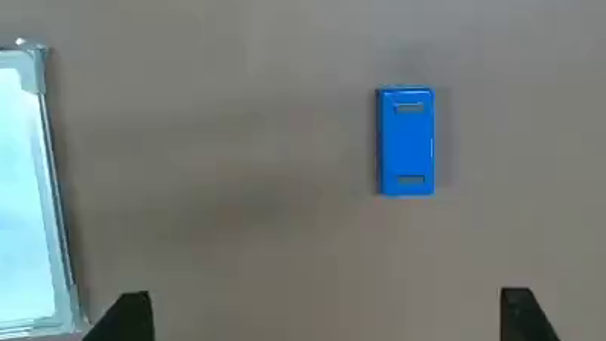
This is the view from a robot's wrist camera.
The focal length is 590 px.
* **measured depth of the blue eraser at (404,107):** 58.4 centimetres.
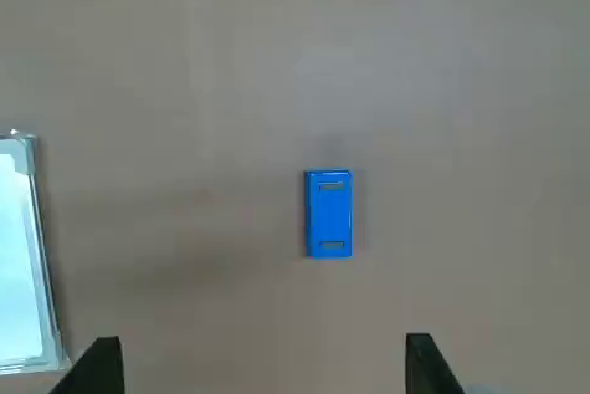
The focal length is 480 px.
* **measured depth of the blue eraser at (327,185):** 58.4 centimetres.
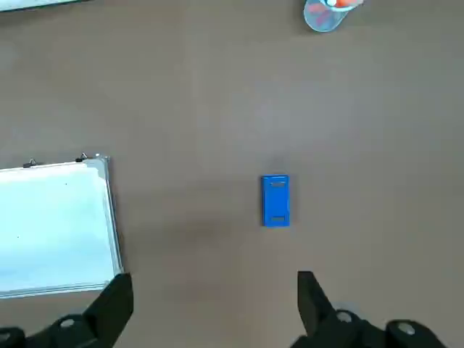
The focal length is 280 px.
* **measured depth of the blue eraser at (274,185):** 58.1 centimetres.
